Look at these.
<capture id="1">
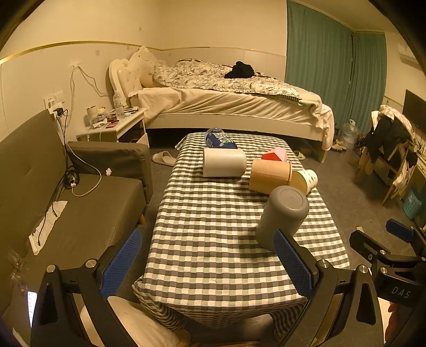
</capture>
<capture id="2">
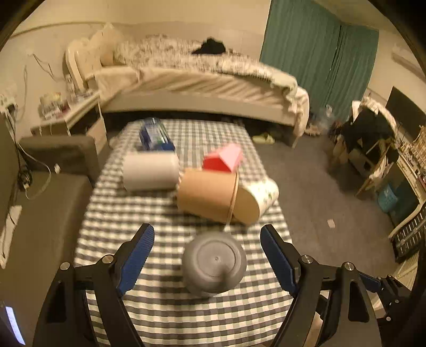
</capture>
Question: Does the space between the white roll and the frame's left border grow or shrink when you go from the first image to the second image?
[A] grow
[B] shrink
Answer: [B]

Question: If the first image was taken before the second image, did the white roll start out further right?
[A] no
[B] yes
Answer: [B]

